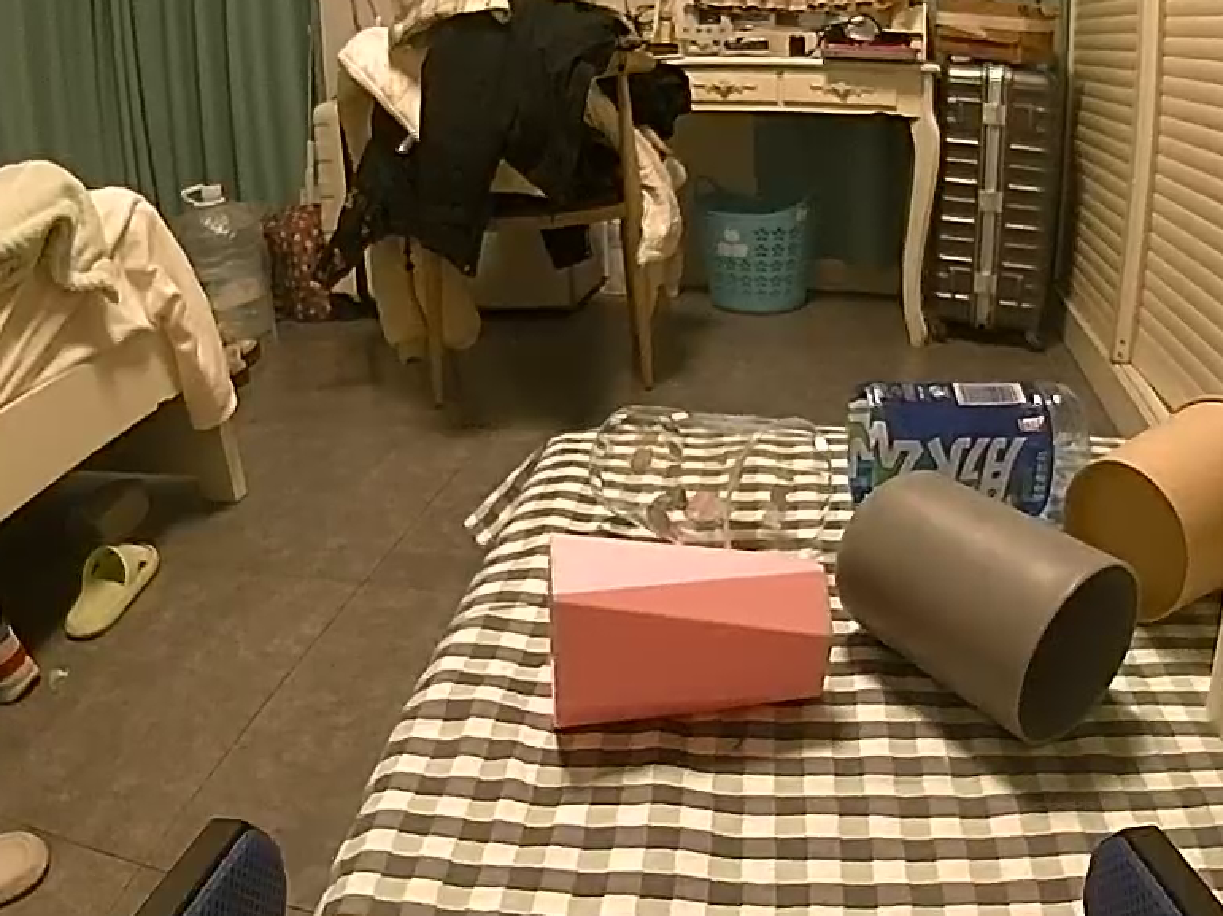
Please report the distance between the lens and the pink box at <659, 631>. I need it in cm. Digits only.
32.3
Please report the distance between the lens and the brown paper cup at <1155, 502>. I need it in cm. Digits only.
36.6
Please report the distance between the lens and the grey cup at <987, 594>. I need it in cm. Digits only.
31.6
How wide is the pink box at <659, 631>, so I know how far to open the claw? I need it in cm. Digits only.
5.8
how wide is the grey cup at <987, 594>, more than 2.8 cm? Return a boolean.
true
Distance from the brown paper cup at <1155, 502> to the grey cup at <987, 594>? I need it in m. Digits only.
0.109
